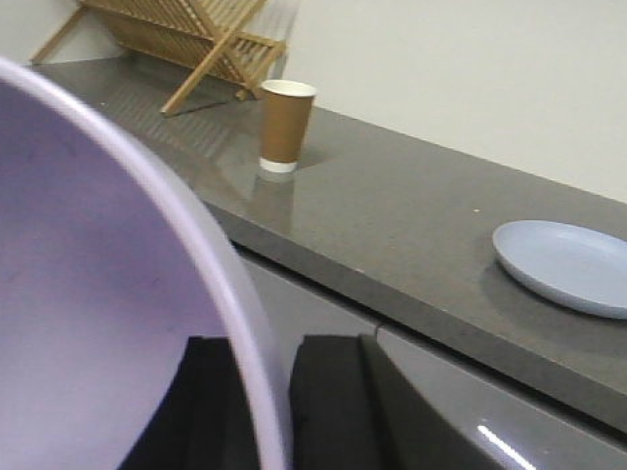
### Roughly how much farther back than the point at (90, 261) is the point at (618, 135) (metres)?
~1.002 m.

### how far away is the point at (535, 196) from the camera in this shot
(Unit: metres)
~1.122 m.

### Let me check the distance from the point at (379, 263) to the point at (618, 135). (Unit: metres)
~0.580 m.

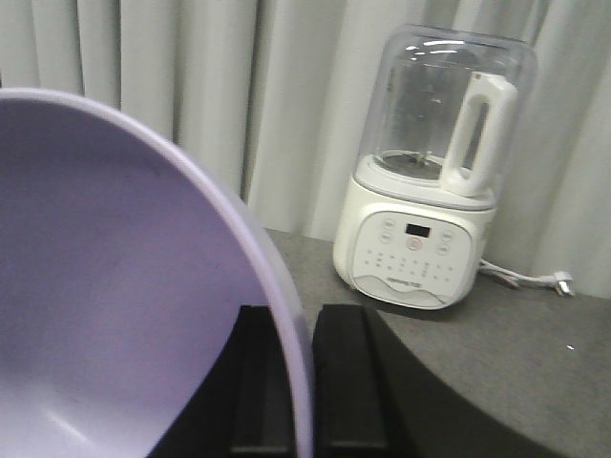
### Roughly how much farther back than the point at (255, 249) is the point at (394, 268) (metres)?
~0.528 m.

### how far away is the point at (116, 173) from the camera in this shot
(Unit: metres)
~0.132 m.

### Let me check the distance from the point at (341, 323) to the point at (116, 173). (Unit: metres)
~0.075 m.

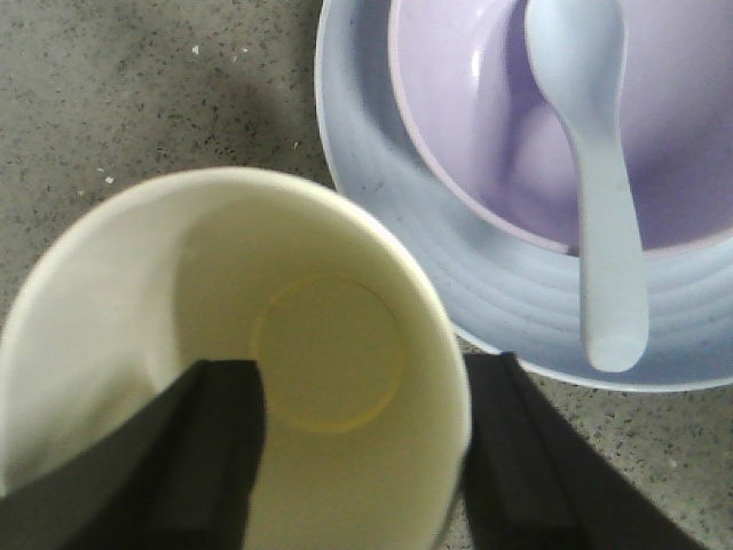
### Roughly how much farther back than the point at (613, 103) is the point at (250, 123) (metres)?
~0.053 m.

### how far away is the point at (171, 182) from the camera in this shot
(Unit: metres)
~0.096 m.

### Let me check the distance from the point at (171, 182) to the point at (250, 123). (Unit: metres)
~0.156 m.

